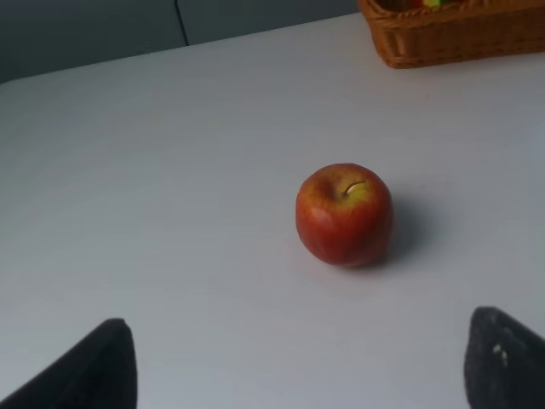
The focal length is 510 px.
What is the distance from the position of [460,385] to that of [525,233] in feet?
0.512

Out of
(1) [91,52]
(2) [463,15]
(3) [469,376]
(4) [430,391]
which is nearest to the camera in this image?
(3) [469,376]

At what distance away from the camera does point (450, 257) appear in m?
0.436

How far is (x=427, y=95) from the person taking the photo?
565 millimetres

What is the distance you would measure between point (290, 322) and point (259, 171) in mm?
166

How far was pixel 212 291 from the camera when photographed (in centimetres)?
43.0

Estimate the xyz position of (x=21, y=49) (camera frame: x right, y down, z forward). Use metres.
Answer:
(-0.395, -0.244, 0.806)

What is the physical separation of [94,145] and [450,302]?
15.20 inches

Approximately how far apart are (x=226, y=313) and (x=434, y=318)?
0.536ft

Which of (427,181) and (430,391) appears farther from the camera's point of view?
(427,181)

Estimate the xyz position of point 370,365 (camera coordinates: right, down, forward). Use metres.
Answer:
(0.069, 0.116, 0.381)

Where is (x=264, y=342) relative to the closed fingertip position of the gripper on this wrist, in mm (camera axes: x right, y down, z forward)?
(-13, 73, 275)

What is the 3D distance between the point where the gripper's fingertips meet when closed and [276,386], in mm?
271

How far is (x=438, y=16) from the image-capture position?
533mm

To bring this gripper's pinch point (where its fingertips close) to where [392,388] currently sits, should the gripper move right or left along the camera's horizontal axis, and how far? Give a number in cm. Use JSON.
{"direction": "right", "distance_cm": 7.8}

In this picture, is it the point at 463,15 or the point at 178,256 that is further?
the point at 463,15

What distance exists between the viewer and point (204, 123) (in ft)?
1.839

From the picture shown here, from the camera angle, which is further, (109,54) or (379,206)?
(109,54)

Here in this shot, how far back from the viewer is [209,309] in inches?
16.50

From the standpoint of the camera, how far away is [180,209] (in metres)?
0.488

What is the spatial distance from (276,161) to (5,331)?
0.281 meters

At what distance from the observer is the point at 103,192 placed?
50.8cm

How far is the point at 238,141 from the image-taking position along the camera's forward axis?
21.29 inches

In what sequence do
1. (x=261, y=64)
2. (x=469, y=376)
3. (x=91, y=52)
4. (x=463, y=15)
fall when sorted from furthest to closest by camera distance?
(x=91, y=52) > (x=261, y=64) > (x=463, y=15) > (x=469, y=376)

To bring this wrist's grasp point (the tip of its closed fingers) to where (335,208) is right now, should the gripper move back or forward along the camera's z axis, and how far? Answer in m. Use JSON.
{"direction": "forward", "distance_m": 0.267}

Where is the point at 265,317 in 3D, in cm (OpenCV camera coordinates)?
(-1.0, 8.7, 41.1)

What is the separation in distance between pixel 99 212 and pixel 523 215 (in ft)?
1.270
